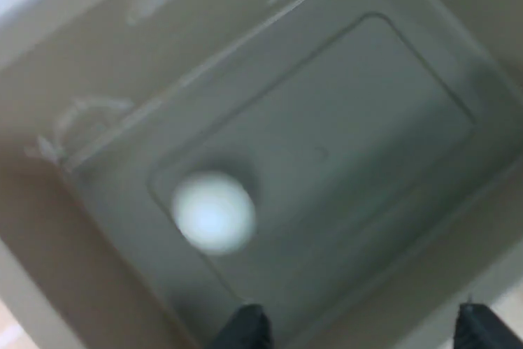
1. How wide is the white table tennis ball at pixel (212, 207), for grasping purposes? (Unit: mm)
It's about 39 mm across.
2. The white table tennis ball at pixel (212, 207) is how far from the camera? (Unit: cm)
Roughly 32.1 cm from the viewpoint.
